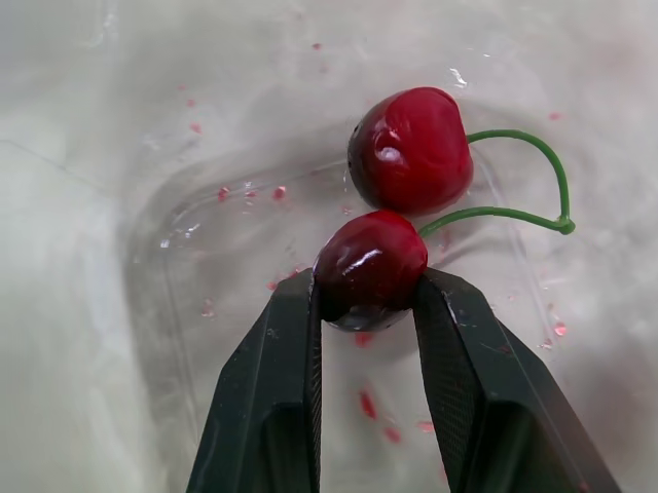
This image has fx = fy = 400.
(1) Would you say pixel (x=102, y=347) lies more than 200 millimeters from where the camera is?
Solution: No.
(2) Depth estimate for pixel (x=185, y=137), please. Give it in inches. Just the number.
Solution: 4.8
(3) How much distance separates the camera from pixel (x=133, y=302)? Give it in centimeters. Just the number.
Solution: 11.3
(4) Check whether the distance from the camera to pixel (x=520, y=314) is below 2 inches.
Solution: No.
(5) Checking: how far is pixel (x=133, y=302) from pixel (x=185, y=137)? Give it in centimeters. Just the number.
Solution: 5.2
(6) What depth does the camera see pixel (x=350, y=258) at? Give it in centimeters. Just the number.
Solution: 9.0
